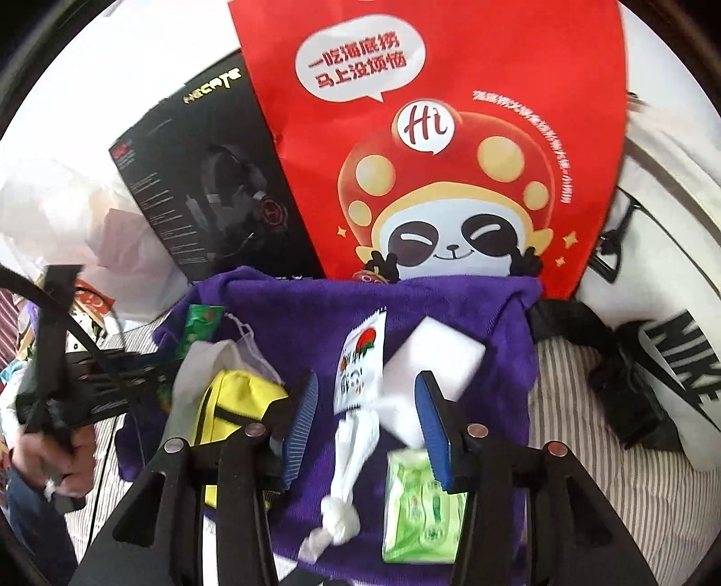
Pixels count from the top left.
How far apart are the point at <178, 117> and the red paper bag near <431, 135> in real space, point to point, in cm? 19.4 centimetres
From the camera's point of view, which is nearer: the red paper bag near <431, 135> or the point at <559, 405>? the red paper bag near <431, 135>
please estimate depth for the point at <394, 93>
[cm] 12.0 centimetres
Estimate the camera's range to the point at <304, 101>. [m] 0.133 metres
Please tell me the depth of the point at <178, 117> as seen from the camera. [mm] 143 millimetres
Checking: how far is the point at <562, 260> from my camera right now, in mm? 170 millimetres
